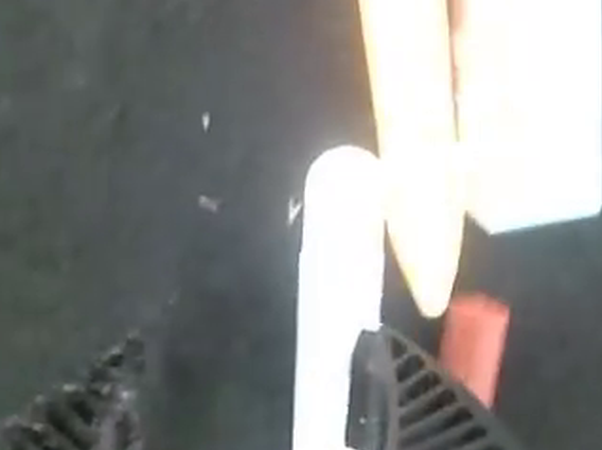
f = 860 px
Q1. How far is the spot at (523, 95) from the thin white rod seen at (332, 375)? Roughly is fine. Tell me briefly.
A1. About 5 cm.

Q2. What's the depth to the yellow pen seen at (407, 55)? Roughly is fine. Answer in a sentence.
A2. It's about 12 cm away.

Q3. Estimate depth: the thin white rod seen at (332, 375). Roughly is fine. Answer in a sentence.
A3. The thin white rod seen at (332, 375) sits about 13 cm away.

